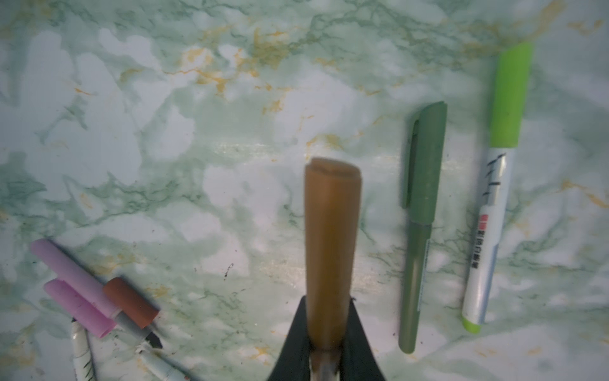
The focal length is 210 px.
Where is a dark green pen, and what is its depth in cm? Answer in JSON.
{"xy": [423, 214], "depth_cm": 11.2}
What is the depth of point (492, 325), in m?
0.130
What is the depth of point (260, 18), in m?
0.117
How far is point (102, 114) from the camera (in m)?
0.140
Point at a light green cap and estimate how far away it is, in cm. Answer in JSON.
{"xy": [511, 98], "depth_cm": 9.7}
